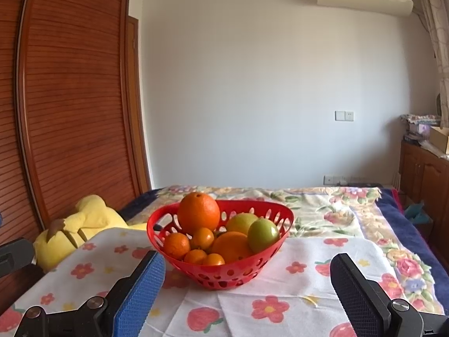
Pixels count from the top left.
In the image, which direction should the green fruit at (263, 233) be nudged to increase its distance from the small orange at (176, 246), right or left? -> Right.
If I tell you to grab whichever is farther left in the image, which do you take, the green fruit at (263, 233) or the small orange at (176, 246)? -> The small orange.
